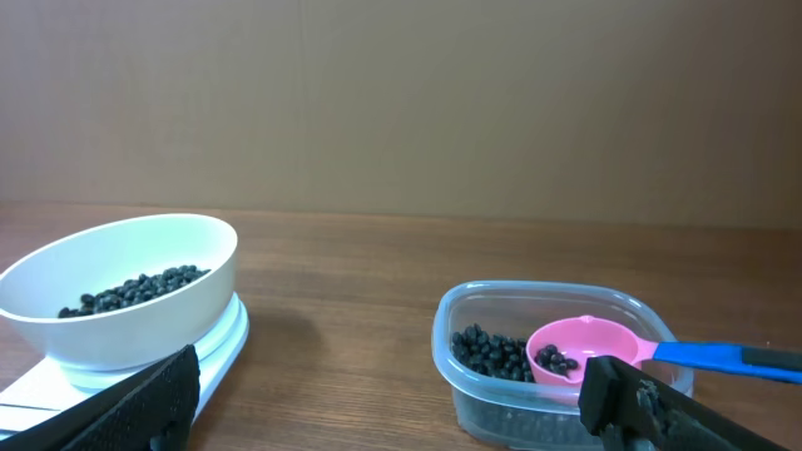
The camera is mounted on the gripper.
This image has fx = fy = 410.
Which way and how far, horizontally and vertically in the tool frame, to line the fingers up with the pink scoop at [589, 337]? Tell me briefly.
It's 14.6 centimetres right and 13.5 centimetres down.
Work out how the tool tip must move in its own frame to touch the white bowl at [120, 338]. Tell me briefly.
Go 18.2 centimetres left, 10.7 centimetres down and 13.6 centimetres forward.
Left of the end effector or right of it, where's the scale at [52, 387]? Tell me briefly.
Pretty sure it's left.
